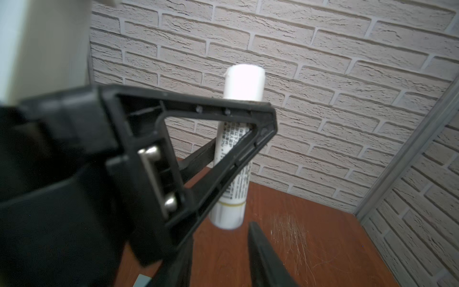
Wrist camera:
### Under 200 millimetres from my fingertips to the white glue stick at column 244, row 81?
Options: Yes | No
Yes

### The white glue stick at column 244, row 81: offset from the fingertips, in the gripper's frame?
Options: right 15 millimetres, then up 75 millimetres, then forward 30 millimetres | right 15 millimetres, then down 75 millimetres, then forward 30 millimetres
right 15 millimetres, then up 75 millimetres, then forward 30 millimetres

